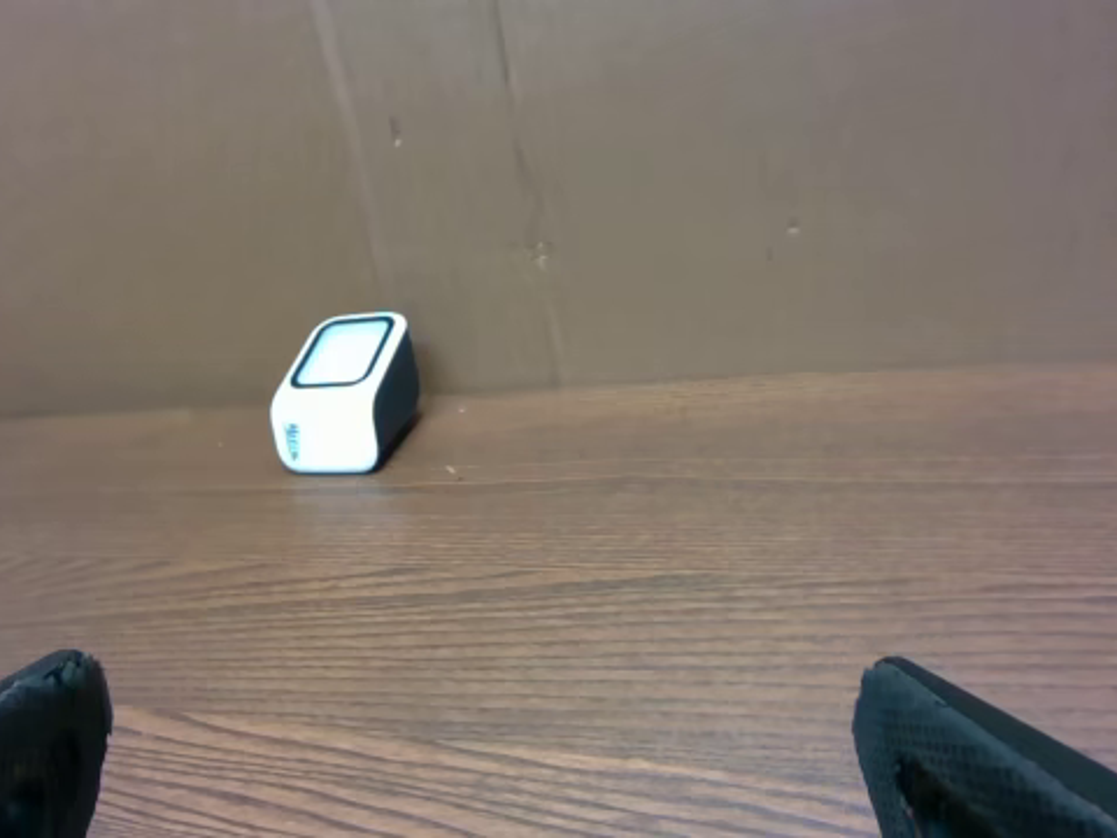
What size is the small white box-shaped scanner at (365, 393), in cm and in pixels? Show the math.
True size ≈ 11.1 cm
Edges: (278, 393), (417, 393)
Apparent size = 417 - 278 = 139 px
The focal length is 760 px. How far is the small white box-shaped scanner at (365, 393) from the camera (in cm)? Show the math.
Distance from the camera = focal length × true size / apparent size = 760 × 11.1 / 139 = 60.7 cm
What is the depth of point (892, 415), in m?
0.511
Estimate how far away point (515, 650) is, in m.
0.372
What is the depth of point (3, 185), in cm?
76.4
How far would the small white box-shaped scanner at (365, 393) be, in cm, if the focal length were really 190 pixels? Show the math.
Distance from the camera = focal length × true size / apparent size = 190 × 11.1 / 139 = 15.2 cm
